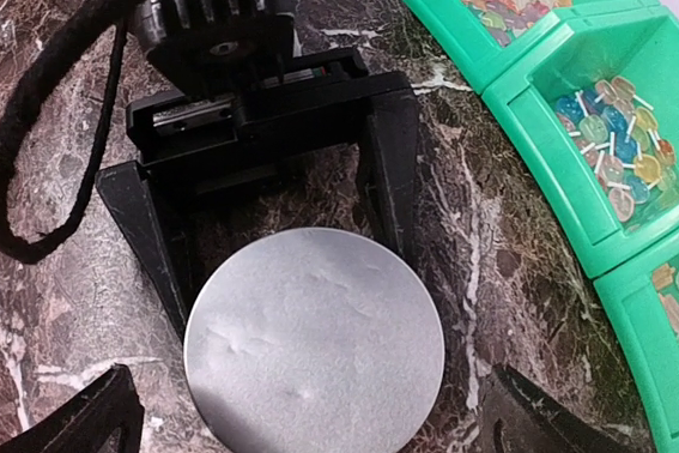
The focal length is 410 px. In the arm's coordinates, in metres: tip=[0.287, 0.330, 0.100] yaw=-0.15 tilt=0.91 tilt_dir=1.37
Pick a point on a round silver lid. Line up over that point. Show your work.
Round silver lid: at (315, 345)
Where the gripper would land: (305, 391)
Error right in the picture: about 0.003 m
Error up in the picture: about 0.015 m
Picture right, in the arm's axes = (cos(yaw), sin(yaw)) = (cos(-0.15), sin(-0.15)) = (0.989, -0.149)
Picture up, in the arm's axes = (-sin(yaw), cos(yaw)) = (0.149, 0.989)
Move = error right * picture right + error up * picture up = 0.003 * (0.989, -0.149) + 0.015 * (0.149, 0.989) = (0.005, 0.014) m
Goal = tip + move = (0.287, 0.330) + (0.005, 0.014) = (0.292, 0.344) m
Length of the move = sqrt(0.005^2 + 0.014^2) = 0.015 m
Already lined up (within 0.02 m)? 0.015 < 0.02, so yes
